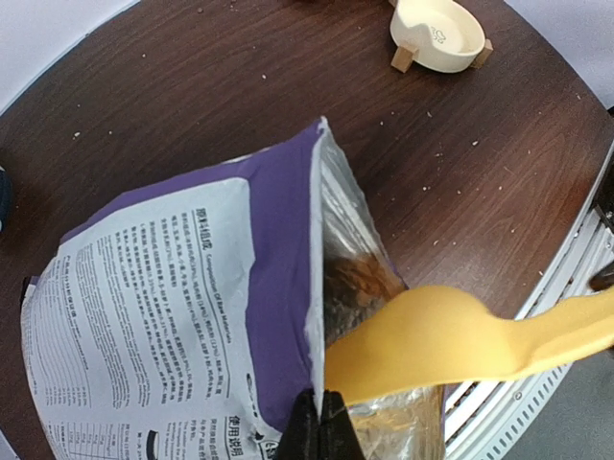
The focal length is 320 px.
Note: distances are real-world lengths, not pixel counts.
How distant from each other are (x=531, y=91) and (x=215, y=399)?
559mm

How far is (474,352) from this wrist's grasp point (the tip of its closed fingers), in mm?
54

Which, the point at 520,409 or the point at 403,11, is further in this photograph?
the point at 403,11

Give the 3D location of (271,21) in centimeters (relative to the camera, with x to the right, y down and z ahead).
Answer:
(-6.0, -29.9, 37.1)

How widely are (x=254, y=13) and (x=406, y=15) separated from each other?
8.18 inches

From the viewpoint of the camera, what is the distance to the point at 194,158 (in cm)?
32.6

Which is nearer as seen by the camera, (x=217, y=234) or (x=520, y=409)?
(x=217, y=234)

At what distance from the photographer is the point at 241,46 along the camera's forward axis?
359mm

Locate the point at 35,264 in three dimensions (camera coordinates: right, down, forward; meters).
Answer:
(-0.336, 0.031, 0.286)

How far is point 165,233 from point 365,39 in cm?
37.4

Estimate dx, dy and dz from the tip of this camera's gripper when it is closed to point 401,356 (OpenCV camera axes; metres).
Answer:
(0.028, -0.014, 0.008)

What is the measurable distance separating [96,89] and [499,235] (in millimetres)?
548

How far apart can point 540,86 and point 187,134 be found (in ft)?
1.74

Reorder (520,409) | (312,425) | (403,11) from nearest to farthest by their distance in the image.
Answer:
(312,425), (520,409), (403,11)

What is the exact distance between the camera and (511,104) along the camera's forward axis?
38.2 cm

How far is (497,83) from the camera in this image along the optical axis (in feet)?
1.27

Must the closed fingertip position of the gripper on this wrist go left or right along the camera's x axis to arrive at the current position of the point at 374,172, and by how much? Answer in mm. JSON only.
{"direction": "right", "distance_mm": 62}

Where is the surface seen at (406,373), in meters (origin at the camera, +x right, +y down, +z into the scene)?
(0.029, 0.044, 0.096)

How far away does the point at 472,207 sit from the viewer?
0.34 meters

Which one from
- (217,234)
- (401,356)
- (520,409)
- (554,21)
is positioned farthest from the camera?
(554,21)

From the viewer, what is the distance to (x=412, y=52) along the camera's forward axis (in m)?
0.33

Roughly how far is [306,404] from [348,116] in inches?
12.97

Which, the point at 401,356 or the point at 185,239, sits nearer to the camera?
the point at 401,356

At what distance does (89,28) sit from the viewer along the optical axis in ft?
1.17

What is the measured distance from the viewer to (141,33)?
1.166ft

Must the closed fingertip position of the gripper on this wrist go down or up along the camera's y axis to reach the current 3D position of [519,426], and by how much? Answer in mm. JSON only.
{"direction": "down", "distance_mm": 177}

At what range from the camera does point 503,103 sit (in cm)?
38.0
